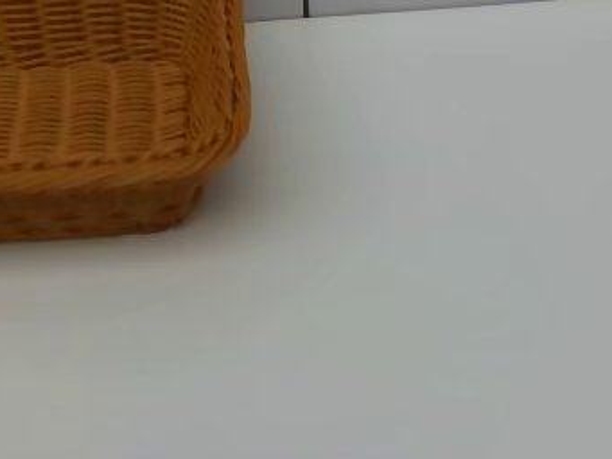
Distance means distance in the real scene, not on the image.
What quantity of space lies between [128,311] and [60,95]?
0.167m

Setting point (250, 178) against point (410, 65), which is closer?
point (250, 178)

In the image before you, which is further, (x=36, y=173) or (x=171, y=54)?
(x=171, y=54)

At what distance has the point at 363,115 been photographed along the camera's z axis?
0.595m

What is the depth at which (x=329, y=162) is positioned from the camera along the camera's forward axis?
56.7cm

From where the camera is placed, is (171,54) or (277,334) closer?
(277,334)

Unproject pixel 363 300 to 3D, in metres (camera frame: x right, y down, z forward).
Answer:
(0.026, 0.032, 0.492)

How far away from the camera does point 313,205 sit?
1.780ft

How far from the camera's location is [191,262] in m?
0.516

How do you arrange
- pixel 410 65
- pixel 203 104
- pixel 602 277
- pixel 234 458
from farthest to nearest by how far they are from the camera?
pixel 410 65
pixel 203 104
pixel 602 277
pixel 234 458

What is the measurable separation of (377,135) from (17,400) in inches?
9.39

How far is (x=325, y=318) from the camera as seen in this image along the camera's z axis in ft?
1.590

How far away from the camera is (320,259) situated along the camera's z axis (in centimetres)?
51.4

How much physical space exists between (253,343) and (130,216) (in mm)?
90

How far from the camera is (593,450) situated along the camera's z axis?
42.7cm

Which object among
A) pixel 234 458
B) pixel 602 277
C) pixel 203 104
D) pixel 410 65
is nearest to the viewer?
pixel 234 458

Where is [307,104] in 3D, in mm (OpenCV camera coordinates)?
(1, -69, 604)

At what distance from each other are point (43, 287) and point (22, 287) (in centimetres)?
1.0

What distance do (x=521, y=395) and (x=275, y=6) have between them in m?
0.309

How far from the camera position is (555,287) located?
49.3 centimetres

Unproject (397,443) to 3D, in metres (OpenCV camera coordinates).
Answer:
(0.037, 0.086, 0.432)

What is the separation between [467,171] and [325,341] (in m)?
0.135

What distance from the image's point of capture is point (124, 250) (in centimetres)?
52.4
